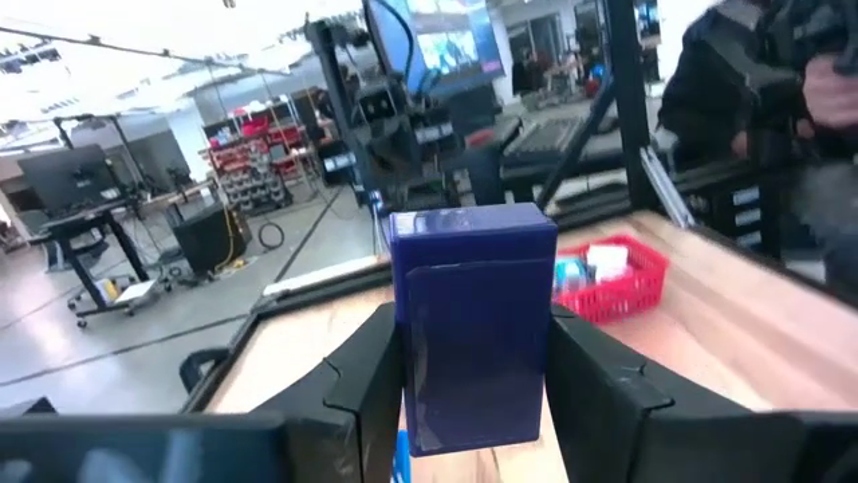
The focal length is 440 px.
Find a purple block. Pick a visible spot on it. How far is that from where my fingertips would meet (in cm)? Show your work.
Where the fingertips would meet: at (473, 321), depth ≈ 11.0 cm
Purple block: at (472, 252), depth ≈ 8.9 cm
Ahead = object depth − fingertip depth = 8.9 − 11.0 = -2.1 cm
Right of the fingertips ≈ -0.2 cm
Down from the fingertips ≈ -1.8 cm
Distance = √(ahead² + right² + down²) = √((-2.1)² + (-0.2)² + (-1.8)²) = 2.8 cm
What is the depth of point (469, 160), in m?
1.051
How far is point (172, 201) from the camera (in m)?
4.367
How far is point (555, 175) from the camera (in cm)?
75.9
